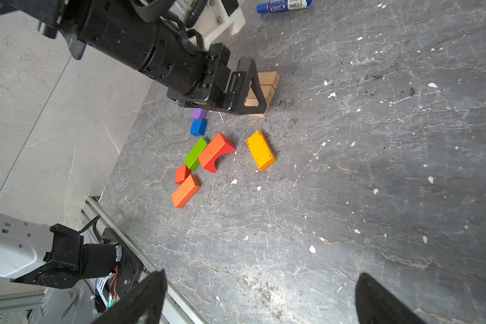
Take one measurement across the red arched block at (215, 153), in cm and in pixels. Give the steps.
True size ≈ 6.5 cm
Edge pixels: (203, 167), (229, 139)
Size in pixels = √((229 − 203)² + (167 − 139)²) = 38 px
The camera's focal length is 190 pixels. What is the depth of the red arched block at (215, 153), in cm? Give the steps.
Depth = focal length × true size / size in pixels = 190 × 6.5 / 38 = 32.5 cm
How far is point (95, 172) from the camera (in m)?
0.641
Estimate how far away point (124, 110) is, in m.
0.666
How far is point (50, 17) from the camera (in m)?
0.138
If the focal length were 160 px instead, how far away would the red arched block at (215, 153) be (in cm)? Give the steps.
Depth = focal length × true size / size in pixels = 160 × 6.5 / 38 = 27.4 cm
